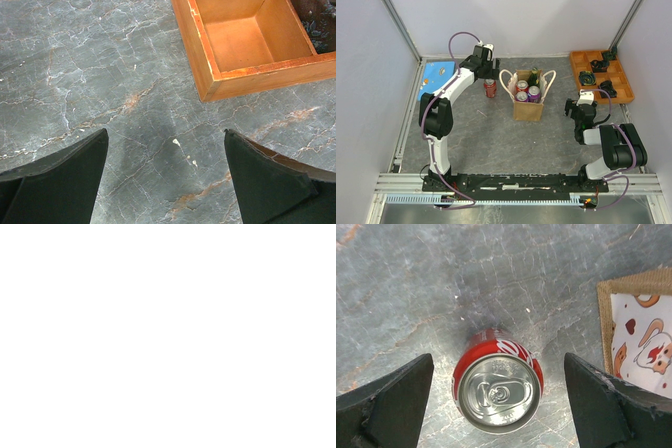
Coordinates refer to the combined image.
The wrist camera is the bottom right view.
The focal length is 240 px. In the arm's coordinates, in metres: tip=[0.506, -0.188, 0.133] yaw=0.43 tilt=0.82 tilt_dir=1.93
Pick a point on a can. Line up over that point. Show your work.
Can: pixel (497, 390)
Going straight down, the gripper lands at: (497, 357)
Gap right in the image: about 0.000 m
Gap up in the image: about -0.021 m
Image right, in the arm's axes = (cos(yaw), sin(yaw)) = (cos(0.43), sin(0.43)) = (0.909, 0.417)
Image up, in the arm's axes = (-sin(yaw), cos(yaw)) = (-0.417, 0.909)
Move = gap right * image right + gap up * image up = 0.000 * (0.909, 0.417) + (-0.021) * (-0.417, 0.909) = (0.009, -0.019) m
Goal = tip + move = (0.506, -0.188) + (0.009, -0.019) = (0.515, -0.207) m
Length of the move = sqrt(0.009^2 + (-0.019)^2) = 0.021 m
Lined up before moving (within 0.02 m)? 0.021 >= 0.02, so no
